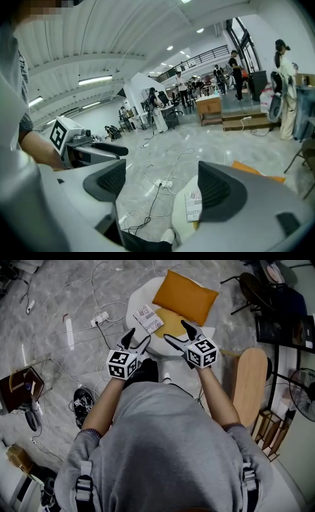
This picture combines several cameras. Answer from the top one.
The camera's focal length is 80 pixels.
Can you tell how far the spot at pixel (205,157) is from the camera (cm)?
117.3 centimeters from the camera.

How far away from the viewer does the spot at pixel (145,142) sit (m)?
Estimated at 2.615 meters.

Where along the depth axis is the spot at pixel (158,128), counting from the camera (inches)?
It's about 113.4 inches away.

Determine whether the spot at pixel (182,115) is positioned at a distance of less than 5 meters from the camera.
Yep.

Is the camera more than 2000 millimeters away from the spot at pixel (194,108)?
Yep.

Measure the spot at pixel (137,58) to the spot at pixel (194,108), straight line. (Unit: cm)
About 279.8 centimeters apart.

